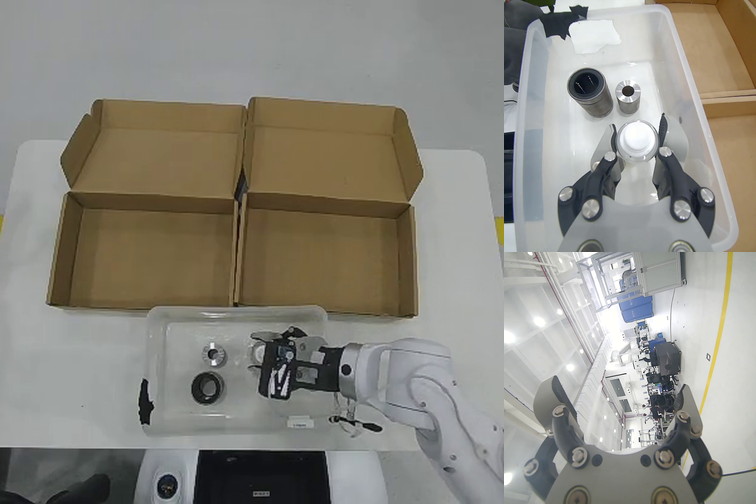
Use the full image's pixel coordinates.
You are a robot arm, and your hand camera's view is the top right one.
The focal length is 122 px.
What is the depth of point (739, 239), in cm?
18.0
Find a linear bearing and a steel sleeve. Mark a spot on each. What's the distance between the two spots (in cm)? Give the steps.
Linear bearing: at (590, 96), depth ≈ 16.0 cm
Steel sleeve: at (627, 97), depth ≈ 18.3 cm
Difference across the image ≈ 4.7 cm
Depth difference = 18.3 − 16.0 = 2.3 cm
Distance = √(difference across the image² + depth difference²) = √(4.7² + 2.3²) = 5.2 cm
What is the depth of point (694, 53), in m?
0.269
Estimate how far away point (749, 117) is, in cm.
23.6
